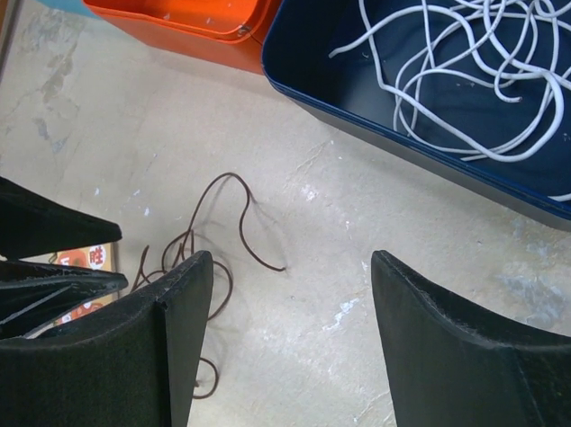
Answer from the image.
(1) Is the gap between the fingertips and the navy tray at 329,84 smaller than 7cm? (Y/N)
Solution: N
